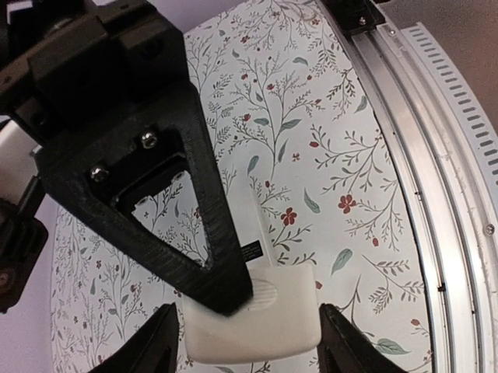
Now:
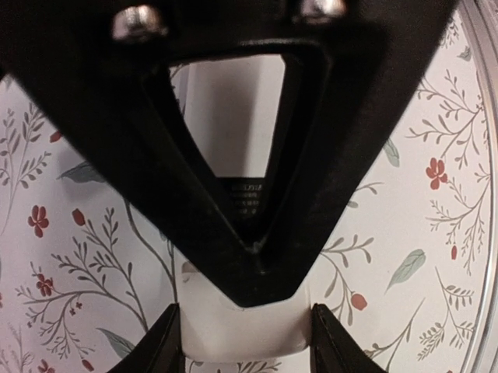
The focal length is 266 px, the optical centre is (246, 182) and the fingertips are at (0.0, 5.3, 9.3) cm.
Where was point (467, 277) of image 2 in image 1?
[395, 253]
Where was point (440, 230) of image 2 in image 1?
[358, 233]
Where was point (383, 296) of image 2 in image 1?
[330, 279]
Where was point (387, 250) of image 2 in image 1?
[325, 255]
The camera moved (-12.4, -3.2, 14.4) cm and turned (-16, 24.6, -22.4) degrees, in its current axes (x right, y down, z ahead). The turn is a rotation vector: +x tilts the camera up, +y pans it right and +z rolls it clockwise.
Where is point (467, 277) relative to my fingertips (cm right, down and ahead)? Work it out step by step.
Same point in image 1: (395, 253)
Lens distortion: too large to triangulate
Depth by eye ≈ 11.9 cm
Right of the camera ≈ 13.8 cm
Down from the camera ≈ 6.0 cm
From the fingertips = (right, down, depth) - fingertips = (13.8, 6.0, 11.9) - (0.0, 5.3, 9.3) = (13.8, 0.7, 2.6) cm
Between the fingers? no
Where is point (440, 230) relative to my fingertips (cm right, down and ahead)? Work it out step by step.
Same point in image 1: (358, 233)
Lens distortion: too large to triangulate
Depth by eye ≈ 12.3 cm
Right of the camera ≈ 11.1 cm
Down from the camera ≈ 2.8 cm
From the fingertips = (right, down, depth) - fingertips = (11.1, 2.8, 12.3) - (0.0, 5.3, 9.3) = (11.1, -2.5, 3.0) cm
Between the fingers? no
